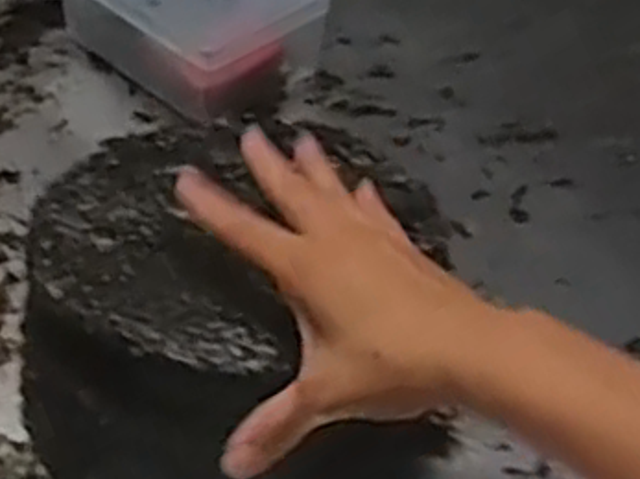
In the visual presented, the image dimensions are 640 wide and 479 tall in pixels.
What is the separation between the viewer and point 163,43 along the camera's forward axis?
75.5cm

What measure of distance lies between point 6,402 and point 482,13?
557 mm

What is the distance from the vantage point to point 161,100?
810 mm

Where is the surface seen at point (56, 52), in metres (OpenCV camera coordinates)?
(-0.204, -0.144, 0.847)

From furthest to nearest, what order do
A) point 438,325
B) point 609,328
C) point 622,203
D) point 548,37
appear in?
point 548,37 > point 622,203 > point 609,328 > point 438,325

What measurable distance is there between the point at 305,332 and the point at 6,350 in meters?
0.232

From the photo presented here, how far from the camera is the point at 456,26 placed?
0.942 m

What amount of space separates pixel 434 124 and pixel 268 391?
389 millimetres

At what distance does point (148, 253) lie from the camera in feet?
1.773

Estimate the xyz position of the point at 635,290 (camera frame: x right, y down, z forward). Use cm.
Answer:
(19.6, 3.1, 71.2)

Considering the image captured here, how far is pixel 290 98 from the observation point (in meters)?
0.835

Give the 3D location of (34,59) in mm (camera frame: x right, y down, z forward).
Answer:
(-218, -137, 836)

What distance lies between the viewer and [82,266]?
52.8 centimetres

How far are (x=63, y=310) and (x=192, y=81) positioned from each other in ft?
0.998

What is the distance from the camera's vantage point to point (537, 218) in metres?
0.750

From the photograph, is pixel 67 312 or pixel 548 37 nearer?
pixel 67 312

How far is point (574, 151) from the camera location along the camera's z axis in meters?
0.797

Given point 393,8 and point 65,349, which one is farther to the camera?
point 393,8

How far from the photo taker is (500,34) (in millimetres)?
941

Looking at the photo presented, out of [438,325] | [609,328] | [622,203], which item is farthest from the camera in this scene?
[622,203]

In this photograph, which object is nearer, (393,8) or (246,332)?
(246,332)

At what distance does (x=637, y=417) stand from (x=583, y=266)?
35.4cm

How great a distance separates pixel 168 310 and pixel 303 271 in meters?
0.078
